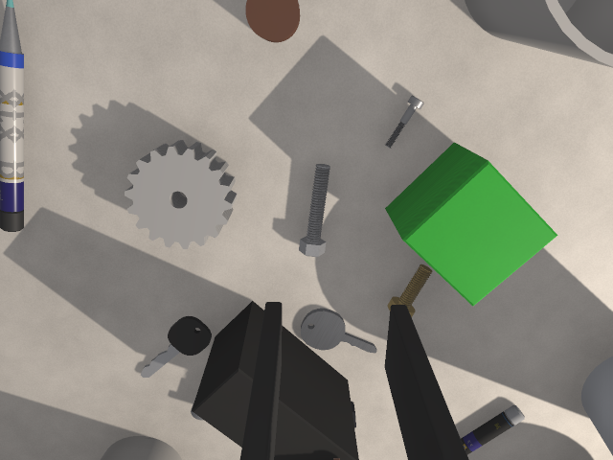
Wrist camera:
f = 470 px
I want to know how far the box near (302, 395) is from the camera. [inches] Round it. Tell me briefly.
It's 9 in away.
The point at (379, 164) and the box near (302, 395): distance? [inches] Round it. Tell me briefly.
5 in or so.
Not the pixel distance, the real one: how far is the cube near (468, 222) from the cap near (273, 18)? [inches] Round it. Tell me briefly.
About 5 in.
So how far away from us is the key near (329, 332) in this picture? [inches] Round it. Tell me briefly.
I'd estimate 11 in.
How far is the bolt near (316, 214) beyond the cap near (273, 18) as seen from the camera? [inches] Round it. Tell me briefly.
The bolt near (316, 214) is farther by 2 in.
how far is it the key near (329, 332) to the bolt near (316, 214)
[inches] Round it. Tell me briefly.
Roughly 3 in in a straight line.
